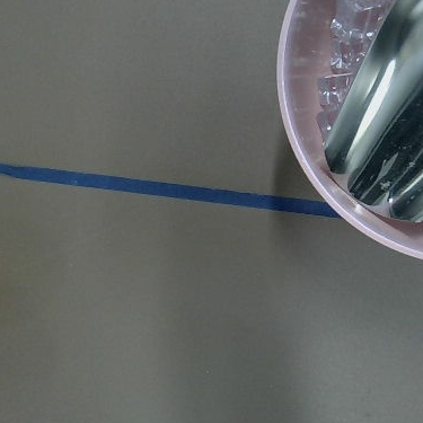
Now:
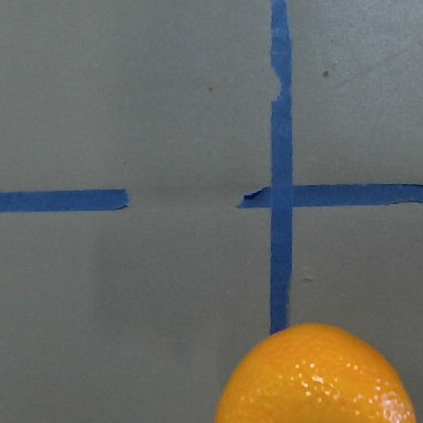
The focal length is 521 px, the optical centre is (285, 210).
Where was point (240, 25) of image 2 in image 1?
out of view
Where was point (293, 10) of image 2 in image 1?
out of view
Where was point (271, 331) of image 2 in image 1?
out of view
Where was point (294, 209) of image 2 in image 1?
out of view
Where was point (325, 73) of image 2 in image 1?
out of view
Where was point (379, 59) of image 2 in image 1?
out of view
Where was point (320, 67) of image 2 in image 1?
out of view
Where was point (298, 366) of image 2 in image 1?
out of view
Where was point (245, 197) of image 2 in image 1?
out of view
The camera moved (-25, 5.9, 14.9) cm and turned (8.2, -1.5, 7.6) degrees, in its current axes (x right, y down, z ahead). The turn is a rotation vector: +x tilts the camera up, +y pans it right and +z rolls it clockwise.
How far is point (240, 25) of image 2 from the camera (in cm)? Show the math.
In image 1: out of view, so can't triangulate
Depth by eye: about 25.2 cm
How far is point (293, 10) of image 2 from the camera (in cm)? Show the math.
In image 1: out of view, so can't triangulate
Depth by eye: about 25.0 cm
